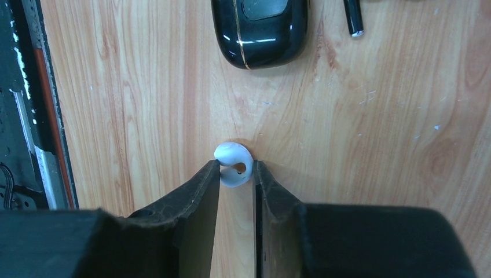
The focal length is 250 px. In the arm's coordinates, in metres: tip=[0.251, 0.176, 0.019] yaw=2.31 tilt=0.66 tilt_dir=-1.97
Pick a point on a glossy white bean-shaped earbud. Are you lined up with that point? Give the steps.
Glossy white bean-shaped earbud: at (232, 154)
Where the gripper would land if it went straight down: (234, 166)
Error right in the picture: about -0.001 m
Error up in the picture: about 0.006 m
Picture right, in the arm's axes = (cos(yaw), sin(yaw)) = (cos(2.31), sin(2.31)) = (-0.674, 0.739)
Picture up, in the arm's axes = (-sin(yaw), cos(yaw)) = (-0.739, -0.674)
Move = error right * picture right + error up * picture up = -0.001 * (-0.674, 0.739) + 0.006 * (-0.739, -0.674) = (-0.004, -0.005) m
New position = tip + move = (0.251, 0.176) + (-0.004, -0.005) = (0.247, 0.171) m
Distance to move = sqrt((-0.004)^2 + (-0.005)^2) = 0.006 m
Lined up (within 0.02 m)? 0.006 < 0.02, so yes
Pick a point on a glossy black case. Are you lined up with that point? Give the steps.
Glossy black case: at (271, 36)
Where the gripper would land if it went straight down: (234, 166)
Error right in the picture: about 0.025 m
Error up in the picture: about 0.071 m
Picture right, in the arm's axes = (cos(yaw), sin(yaw)) = (cos(2.31), sin(2.31)) = (-0.674, 0.739)
Picture up, in the arm's axes = (-sin(yaw), cos(yaw)) = (-0.739, -0.674)
Move = error right * picture right + error up * picture up = 0.025 * (-0.674, 0.739) + 0.071 * (-0.739, -0.674) = (-0.069, -0.029) m
New position = tip + move = (0.251, 0.176) + (-0.069, -0.029) = (0.182, 0.147) m
Distance to move = sqrt((-0.069)^2 + (-0.029)^2) = 0.075 m
Lined up (within 0.02 m)? 0.075 >= 0.02, so no
